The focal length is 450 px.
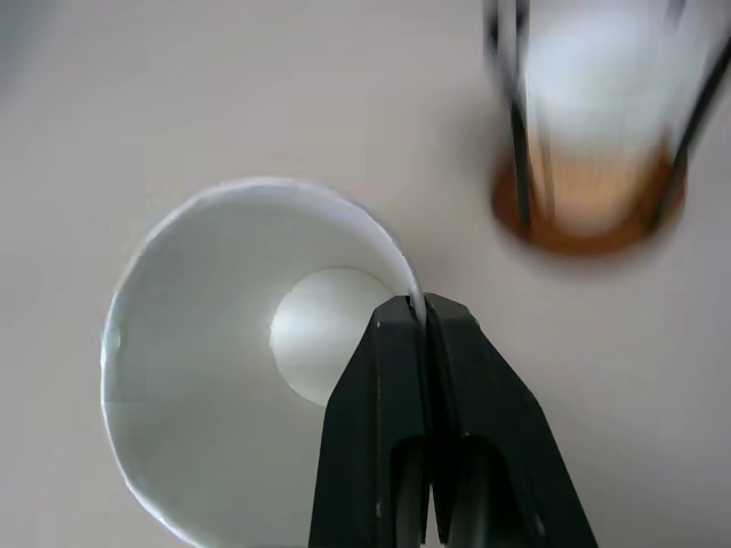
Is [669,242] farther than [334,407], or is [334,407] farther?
[669,242]

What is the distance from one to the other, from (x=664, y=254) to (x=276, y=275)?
21.2cm

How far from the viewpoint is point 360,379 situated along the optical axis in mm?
68

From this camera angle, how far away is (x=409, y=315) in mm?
81

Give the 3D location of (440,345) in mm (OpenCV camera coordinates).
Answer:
(12, 11, 72)

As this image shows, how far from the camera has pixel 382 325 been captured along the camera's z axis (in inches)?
2.97

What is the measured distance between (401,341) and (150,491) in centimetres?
6.2

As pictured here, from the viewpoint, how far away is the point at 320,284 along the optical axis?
0.16 metres

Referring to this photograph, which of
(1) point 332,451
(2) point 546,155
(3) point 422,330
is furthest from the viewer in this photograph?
(2) point 546,155

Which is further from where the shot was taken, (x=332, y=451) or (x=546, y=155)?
(x=546, y=155)

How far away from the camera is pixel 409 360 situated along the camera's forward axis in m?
0.07

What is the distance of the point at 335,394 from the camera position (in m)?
0.07

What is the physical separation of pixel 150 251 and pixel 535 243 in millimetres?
224

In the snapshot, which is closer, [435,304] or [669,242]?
[435,304]

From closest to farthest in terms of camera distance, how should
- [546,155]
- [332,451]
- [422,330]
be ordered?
[332,451] < [422,330] < [546,155]

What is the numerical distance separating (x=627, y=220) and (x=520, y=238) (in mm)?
58

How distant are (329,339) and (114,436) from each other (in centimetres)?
7.4

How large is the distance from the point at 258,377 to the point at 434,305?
8.6cm

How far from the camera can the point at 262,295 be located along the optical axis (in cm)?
15.1

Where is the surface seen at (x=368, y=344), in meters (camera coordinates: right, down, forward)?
(0.000, 0.011, 0.074)

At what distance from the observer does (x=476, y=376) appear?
0.219 ft

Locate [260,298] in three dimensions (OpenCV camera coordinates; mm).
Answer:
(-35, 7, 152)

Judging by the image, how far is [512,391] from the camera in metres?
0.07
